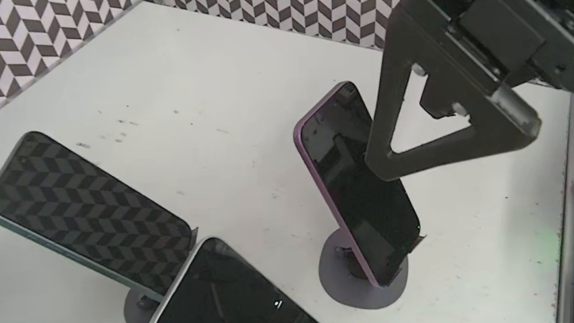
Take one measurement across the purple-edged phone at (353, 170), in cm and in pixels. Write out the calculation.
Real span ≈ 14.6 cm
Opposite edges: (319, 102), (401, 266)
Apparent span = √((401 - 319)² + (266 - 102)²) = 183 px
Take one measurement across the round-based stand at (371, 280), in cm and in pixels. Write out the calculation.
Real span ≈ 7.9 cm
Opposite edges: (320, 256), (400, 295)
Apparent span = √((400 - 320)² + (295 - 256)²) = 89 px
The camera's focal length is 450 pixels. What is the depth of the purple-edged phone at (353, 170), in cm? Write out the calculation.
Distance from the camera = focal length × real span / apparent span = 450 × 14.6 / 183 = 35.9 cm
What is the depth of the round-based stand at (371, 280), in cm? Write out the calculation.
Distance from the camera = focal length × real span / apparent span = 450 × 7.9 / 89 = 39.9 cm
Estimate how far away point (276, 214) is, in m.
0.471
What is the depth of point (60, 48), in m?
0.712
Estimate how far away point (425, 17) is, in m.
0.164
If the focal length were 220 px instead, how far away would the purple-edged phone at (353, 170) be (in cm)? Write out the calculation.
Distance from the camera = focal length × real span / apparent span = 220 × 14.6 / 183 = 17.6 cm
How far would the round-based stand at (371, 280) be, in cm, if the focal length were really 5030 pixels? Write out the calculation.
Distance from the camera = focal length × real span / apparent span = 5030 × 7.9 / 89 = 446.5 cm
